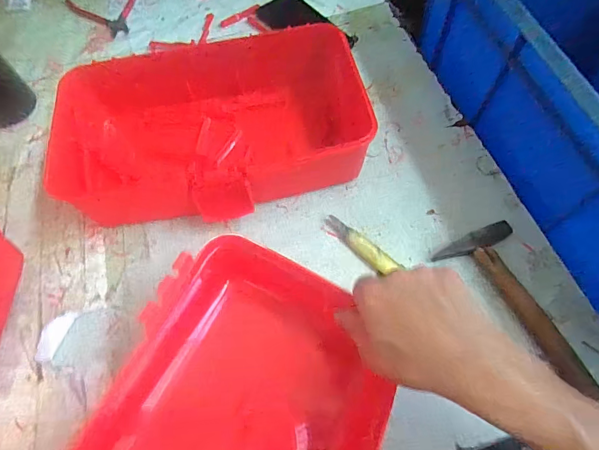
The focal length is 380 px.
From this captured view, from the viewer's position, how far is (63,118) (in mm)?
430

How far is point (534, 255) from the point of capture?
413 millimetres

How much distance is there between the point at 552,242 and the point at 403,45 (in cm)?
35.7

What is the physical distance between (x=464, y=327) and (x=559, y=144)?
0.26 meters

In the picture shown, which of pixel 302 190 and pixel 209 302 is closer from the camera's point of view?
pixel 209 302

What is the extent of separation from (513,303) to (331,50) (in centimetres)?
35.8

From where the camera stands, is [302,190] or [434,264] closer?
[434,264]

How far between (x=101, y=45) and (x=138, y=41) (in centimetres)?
5.8

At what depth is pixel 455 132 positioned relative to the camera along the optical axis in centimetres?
49.6

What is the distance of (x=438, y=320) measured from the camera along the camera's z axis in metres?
0.24

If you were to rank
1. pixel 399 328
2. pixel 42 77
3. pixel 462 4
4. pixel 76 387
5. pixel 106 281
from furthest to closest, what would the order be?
pixel 42 77 → pixel 462 4 → pixel 106 281 → pixel 76 387 → pixel 399 328

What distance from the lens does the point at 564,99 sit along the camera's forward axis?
366 mm

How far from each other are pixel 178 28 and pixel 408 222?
1.593 ft

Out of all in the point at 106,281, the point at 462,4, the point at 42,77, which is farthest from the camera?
the point at 42,77

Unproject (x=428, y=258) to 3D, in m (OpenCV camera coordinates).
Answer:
(0.143, 0.037, 0.419)

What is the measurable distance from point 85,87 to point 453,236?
472 millimetres

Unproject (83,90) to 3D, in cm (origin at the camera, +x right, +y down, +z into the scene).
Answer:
(-26.1, -16.2, 45.6)

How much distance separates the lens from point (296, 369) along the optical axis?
1.184ft

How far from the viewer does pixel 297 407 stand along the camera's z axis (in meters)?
0.35

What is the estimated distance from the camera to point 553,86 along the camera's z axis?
14.79 inches

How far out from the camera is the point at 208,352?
36.0 cm

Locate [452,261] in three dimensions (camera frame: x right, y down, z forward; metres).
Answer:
(0.170, 0.040, 0.419)

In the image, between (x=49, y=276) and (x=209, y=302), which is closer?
(x=209, y=302)
